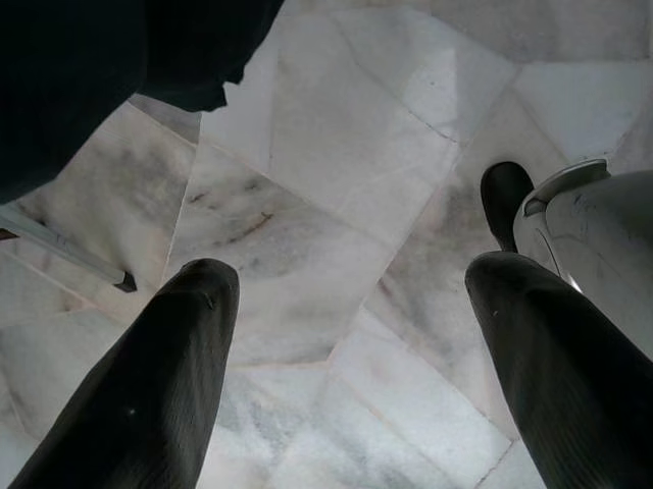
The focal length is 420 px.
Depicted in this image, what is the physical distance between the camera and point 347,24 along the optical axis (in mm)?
586

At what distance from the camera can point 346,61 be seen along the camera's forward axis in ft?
1.949

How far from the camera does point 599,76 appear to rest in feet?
1.801

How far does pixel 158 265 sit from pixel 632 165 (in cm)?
71.9

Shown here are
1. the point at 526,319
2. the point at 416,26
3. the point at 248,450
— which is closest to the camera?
the point at 526,319

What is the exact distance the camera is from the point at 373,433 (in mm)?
678

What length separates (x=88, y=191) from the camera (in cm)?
69.8

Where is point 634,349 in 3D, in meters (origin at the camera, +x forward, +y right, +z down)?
(0.062, 0.045, 0.016)

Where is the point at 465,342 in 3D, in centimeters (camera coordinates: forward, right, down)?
(63.2, 20.1, 15.1)

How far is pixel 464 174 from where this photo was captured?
1.947 ft

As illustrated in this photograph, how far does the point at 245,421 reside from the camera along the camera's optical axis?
712 mm

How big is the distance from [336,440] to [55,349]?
0.539m

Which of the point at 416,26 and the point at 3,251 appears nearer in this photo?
the point at 416,26

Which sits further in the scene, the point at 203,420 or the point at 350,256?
the point at 350,256

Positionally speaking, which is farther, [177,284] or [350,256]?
[350,256]

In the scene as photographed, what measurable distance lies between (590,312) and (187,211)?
66.9 cm

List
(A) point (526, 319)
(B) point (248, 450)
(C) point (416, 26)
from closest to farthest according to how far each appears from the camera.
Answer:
(A) point (526, 319) → (C) point (416, 26) → (B) point (248, 450)

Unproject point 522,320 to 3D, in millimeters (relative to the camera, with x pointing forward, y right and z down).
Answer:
(76, 34, 14)

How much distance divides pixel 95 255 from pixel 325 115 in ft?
1.405

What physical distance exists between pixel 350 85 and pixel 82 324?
62.1cm

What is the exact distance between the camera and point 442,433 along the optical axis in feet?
2.162

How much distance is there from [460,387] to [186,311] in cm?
64.9

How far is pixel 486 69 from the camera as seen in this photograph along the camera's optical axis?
0.567 m
